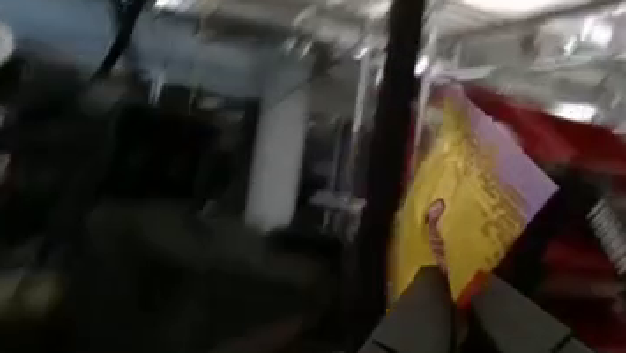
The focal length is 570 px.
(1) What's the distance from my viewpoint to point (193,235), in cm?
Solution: Along the camera's viewing axis, point (193,235) is 20.8 centimetres out.
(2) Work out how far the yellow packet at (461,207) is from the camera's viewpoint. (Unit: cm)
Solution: The yellow packet at (461,207) lies at roughly 10.2 centimetres from the camera.
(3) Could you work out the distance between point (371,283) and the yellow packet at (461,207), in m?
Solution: The yellow packet at (461,207) lies at a distance from point (371,283) of about 0.577 metres.
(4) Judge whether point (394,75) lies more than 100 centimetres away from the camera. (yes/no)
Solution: No.
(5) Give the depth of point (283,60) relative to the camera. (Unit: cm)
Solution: Point (283,60) lies at roughly 467.5 centimetres from the camera.
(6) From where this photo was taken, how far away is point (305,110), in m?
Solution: From the lens, point (305,110) is about 4.654 metres away.
